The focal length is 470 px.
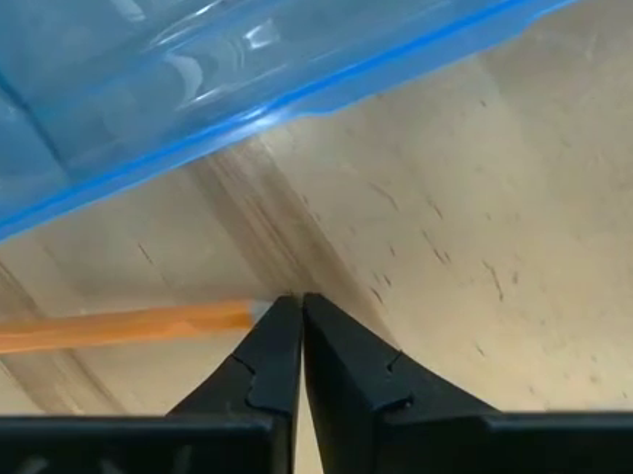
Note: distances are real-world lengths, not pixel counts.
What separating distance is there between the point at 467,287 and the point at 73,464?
0.091m

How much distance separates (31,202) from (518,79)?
4.31 inches

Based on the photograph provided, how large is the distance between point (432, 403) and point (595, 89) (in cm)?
6.9

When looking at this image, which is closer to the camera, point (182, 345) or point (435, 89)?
point (435, 89)

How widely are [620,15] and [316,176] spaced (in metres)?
0.061

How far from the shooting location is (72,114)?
0.101 m

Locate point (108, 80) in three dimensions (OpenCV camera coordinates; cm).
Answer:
(-4.5, -3.4, 9.9)

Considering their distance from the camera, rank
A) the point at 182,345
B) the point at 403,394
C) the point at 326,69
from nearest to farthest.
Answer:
the point at 403,394
the point at 326,69
the point at 182,345

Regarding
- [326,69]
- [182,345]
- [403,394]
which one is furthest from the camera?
[182,345]

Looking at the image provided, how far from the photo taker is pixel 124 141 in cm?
10.2

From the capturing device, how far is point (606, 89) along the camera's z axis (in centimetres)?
9.4

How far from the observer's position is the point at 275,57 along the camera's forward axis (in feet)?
0.312

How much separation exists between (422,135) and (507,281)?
36mm

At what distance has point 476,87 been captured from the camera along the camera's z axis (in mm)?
95

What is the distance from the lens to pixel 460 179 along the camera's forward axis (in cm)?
10.1

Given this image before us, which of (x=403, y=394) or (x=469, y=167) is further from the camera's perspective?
(x=469, y=167)

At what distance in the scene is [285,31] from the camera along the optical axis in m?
0.093

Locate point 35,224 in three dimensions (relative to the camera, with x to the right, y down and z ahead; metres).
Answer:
(-0.070, -0.003, 0.110)

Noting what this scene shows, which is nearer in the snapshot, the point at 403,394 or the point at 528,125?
the point at 403,394

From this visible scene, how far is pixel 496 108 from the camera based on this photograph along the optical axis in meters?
0.096

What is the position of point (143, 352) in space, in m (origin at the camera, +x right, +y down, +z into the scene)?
(-0.045, 0.030, 0.120)

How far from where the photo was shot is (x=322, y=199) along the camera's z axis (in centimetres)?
10.4

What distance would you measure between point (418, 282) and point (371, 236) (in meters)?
0.015
